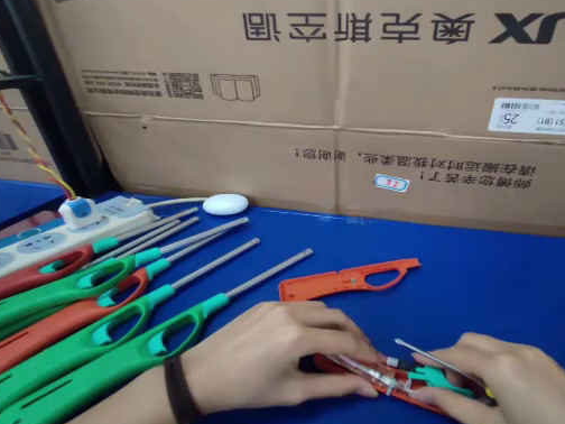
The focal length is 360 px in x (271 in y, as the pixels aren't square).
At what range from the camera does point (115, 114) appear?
20.24 inches

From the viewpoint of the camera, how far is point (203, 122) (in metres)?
0.466

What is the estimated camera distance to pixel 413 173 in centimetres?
42.0

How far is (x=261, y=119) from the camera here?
0.431 metres

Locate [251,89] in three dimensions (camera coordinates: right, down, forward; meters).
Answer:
(-0.035, -0.190, 0.404)

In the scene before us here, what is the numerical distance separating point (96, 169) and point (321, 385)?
0.502 meters

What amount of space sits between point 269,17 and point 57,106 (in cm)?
33.6

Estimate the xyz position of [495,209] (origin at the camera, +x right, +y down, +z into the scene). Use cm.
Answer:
(27.0, -0.2, 42.2)

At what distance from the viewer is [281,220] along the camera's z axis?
0.512 meters

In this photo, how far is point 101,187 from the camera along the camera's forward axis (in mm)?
618

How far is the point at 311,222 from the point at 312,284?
0.135m

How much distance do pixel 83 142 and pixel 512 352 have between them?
0.592m

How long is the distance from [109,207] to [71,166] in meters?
0.124

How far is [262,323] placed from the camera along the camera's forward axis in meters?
0.274

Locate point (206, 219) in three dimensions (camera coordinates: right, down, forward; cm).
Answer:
(-9.7, 0.7, 53.5)

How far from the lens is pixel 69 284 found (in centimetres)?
40.3

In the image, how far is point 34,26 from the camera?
43.8 centimetres
